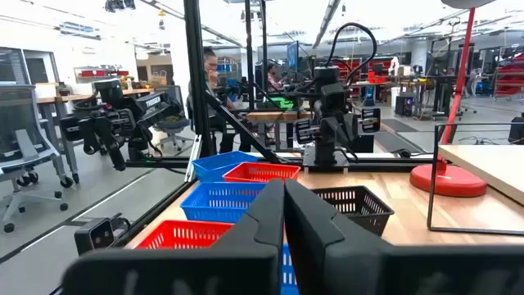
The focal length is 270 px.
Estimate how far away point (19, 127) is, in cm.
186.5
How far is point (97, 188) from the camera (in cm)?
245.2
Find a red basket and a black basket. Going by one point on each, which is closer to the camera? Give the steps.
Red basket: pixel (250, 172), depth: about 66.9 cm
Black basket: pixel (357, 203), depth: about 50.1 cm
Comparison: 50.1 < 66.9
Closer to the camera: black basket
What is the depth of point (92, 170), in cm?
296.7
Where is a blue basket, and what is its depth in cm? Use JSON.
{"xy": [211, 166], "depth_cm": 72.8}
